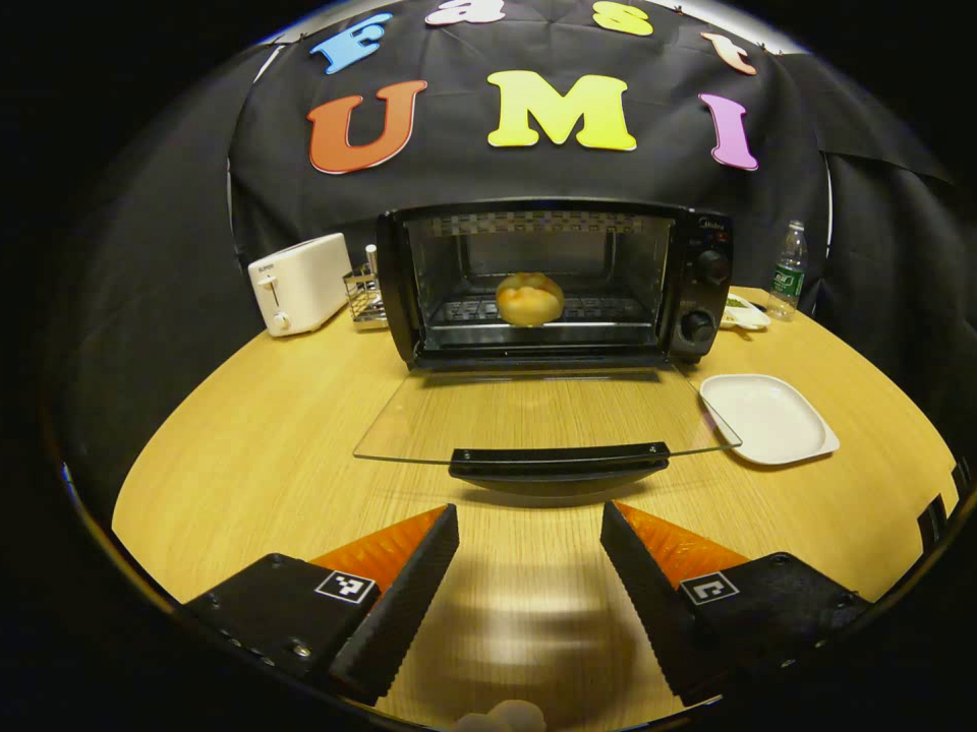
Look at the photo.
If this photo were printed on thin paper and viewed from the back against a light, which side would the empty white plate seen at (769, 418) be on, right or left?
Left
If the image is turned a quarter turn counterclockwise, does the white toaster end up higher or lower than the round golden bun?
Lower
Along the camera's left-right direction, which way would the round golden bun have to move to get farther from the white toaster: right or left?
Right
